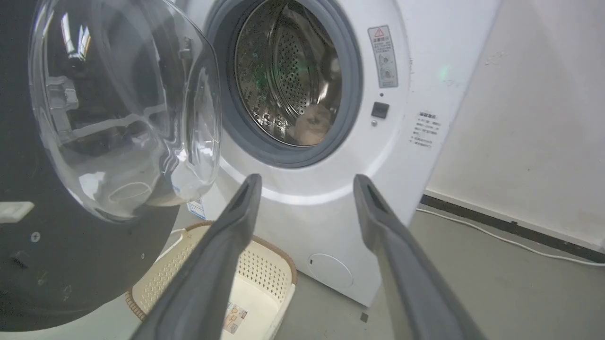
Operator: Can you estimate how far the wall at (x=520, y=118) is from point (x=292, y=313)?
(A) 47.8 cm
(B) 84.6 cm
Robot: (B) 84.6 cm
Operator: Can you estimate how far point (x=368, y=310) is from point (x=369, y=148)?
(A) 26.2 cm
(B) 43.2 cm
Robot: (B) 43.2 cm
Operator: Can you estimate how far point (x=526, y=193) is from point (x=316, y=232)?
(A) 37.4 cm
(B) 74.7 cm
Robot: (B) 74.7 cm
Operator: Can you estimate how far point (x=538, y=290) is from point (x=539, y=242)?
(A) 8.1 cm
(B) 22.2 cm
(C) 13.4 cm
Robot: (B) 22.2 cm
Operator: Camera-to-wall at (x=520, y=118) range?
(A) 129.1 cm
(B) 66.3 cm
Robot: (B) 66.3 cm
